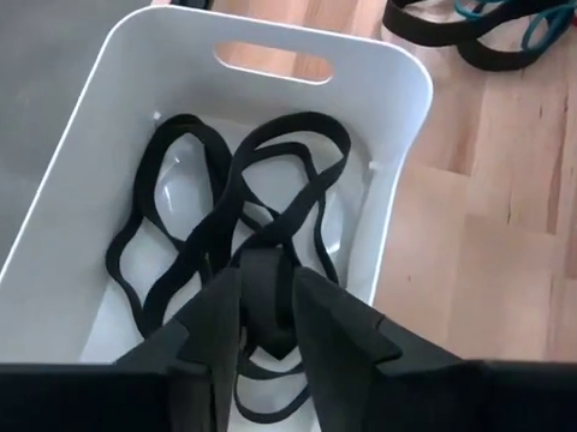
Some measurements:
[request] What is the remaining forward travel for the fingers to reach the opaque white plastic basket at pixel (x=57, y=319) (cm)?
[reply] 5.9
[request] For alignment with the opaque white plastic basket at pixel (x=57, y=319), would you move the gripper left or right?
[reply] left
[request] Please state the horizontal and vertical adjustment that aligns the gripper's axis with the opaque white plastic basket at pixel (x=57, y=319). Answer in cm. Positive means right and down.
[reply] (-9.4, 5.2)
